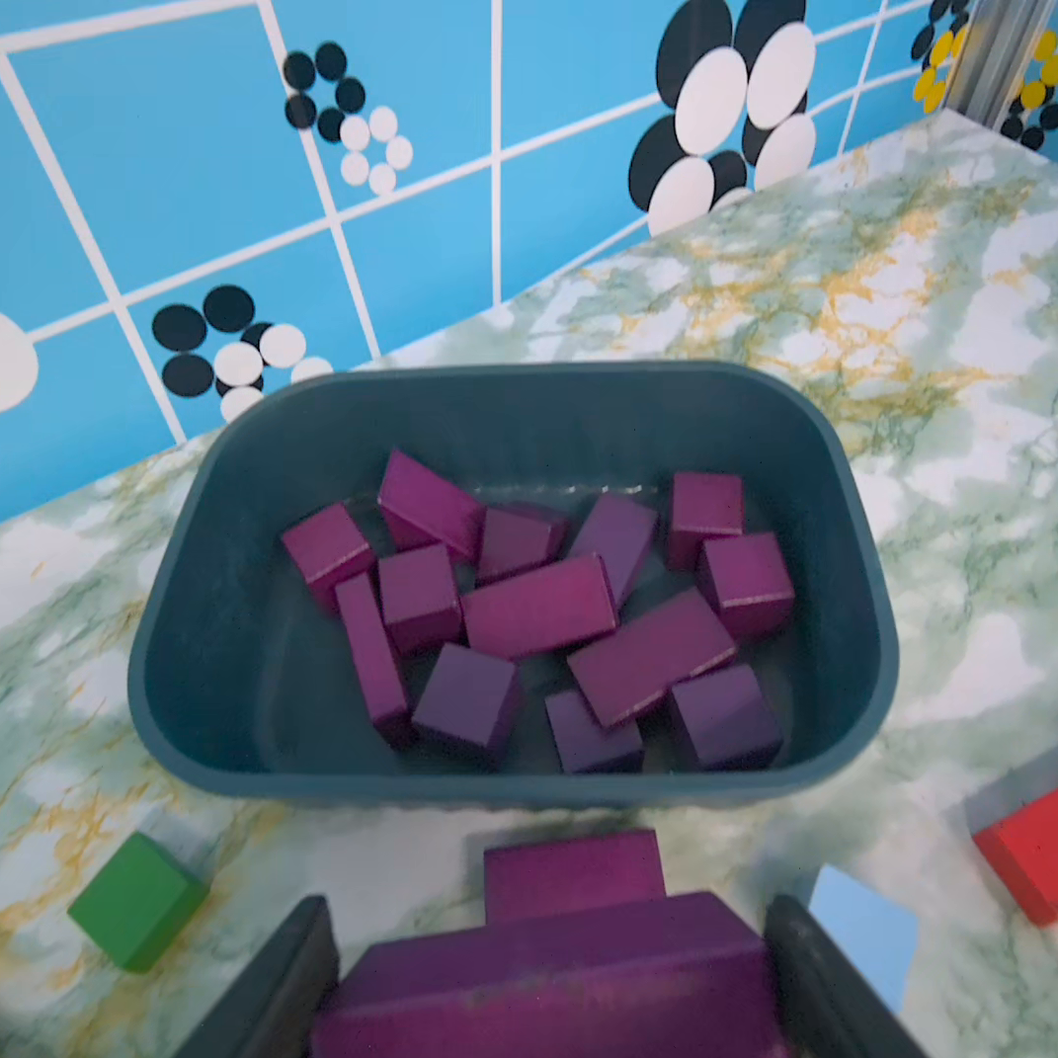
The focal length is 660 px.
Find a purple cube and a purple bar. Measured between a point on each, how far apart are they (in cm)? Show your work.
Purple cube: at (725, 722), depth ≈ 22.8 cm
Purple bar: at (673, 644), depth ≈ 24.7 cm
Offset in the image plane ≈ 2.7 cm
Depth offset = 24.7 - 22.8 = 1.9 cm
Total distance = √(offset in the image plane² + depth offset²) = √(2.7² + 1.9²) = 3.3 cm
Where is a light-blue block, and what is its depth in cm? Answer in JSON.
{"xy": [870, 924], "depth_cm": 19.5}
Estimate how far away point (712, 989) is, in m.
0.085
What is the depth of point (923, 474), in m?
0.319
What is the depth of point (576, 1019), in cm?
8.3
